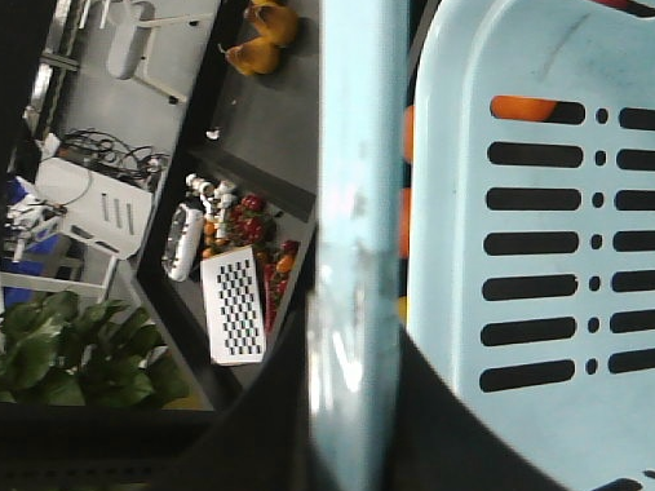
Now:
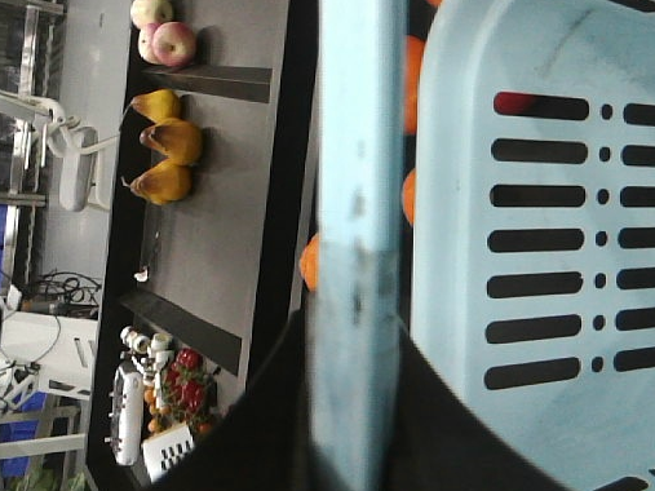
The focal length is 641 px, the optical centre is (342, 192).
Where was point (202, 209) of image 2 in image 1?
[285, 85]
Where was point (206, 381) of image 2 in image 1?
[266, 222]
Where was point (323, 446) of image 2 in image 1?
moved
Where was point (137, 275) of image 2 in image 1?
[209, 133]
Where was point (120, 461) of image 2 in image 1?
[173, 277]
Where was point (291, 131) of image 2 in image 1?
hidden
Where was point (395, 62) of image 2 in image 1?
moved
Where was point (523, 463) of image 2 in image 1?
on the gripper
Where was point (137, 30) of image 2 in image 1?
out of view
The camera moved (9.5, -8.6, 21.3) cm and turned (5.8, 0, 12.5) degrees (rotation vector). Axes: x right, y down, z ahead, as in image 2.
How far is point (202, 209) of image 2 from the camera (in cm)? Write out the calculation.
Same point in image 1: (285, 85)
Lens distortion: small
Without the rotation = (285, 85) rotated by (-5.8, 0, -12.5) degrees = (271, 165)
Parallax in x = 271 − 202 = 69 px
Pixels from centre = 271 − 342 = -71 px
Depth = (focal length × move right − pixels from centre × move ahead) / parallax = (641 × 9.5 − (-71) × 21.3) / 69 = (6089.5 − (-1512.3)) / 69 = 7601.8 / 69 = 110.2 cm
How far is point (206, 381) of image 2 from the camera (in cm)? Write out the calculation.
Same point in image 1: (266, 222)
Lens distortion: small
Without the rotation = (266, 222) rotated by (-5.8, 0, -12.5) degrees = (281, 303)
Parallax in y = 303 − 381 = -78 px
Pixels from centre = 303 − 192 = 111 px
Depth = (focal length × move down − pixels from centre × move ahead) / parallax = (641 × (-8.6) − 111 × 21.3) / (-78) = (-5512.6 − 2364.3) / (-78) = -7876.9 / (-78) = 101.0 cm
